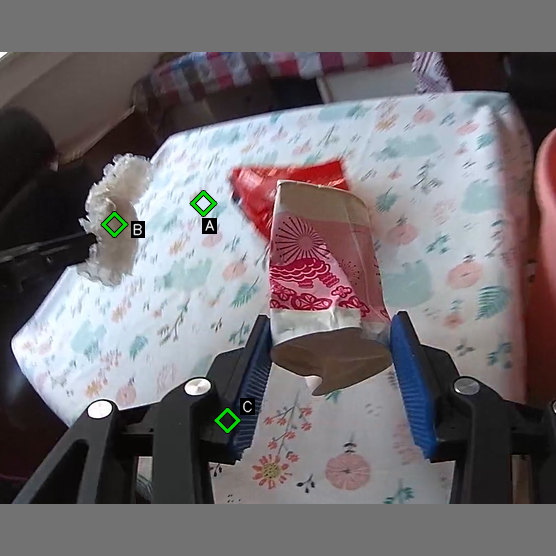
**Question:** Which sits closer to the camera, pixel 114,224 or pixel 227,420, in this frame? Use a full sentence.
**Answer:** Of pixel 114,224 and pixel 227,420, the one in front from the camera's view is pixel 227,420.

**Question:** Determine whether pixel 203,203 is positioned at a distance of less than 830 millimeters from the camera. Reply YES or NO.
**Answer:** YES.

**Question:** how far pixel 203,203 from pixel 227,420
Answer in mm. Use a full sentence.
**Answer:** The direct distance between pixel 203,203 and pixel 227,420 works out to 338 millimeters.

